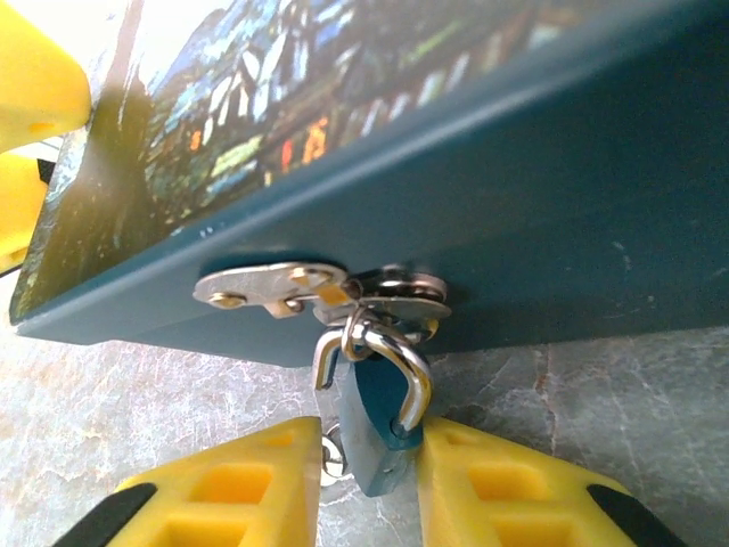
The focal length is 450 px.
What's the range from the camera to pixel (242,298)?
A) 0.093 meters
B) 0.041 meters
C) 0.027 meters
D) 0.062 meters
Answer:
D)
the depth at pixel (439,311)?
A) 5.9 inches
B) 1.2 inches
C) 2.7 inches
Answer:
C)
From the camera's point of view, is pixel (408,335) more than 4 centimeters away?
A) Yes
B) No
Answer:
A)
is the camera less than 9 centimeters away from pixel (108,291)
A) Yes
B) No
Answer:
A)
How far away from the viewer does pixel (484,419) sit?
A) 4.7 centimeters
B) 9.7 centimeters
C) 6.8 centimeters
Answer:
B)
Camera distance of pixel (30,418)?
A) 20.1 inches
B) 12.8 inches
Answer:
B)
